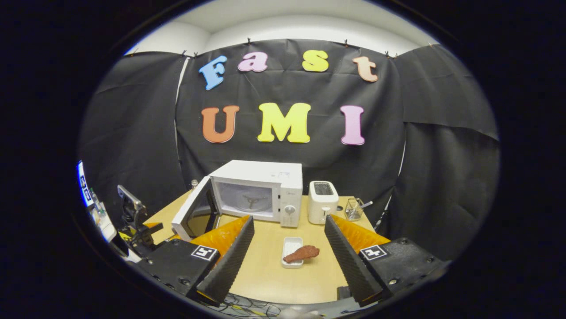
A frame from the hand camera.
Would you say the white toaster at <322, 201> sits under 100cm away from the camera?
Yes
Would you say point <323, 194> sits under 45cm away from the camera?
No
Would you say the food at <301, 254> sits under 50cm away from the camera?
Yes
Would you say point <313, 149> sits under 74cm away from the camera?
No
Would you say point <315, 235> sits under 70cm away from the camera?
Yes
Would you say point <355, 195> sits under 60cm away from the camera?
No
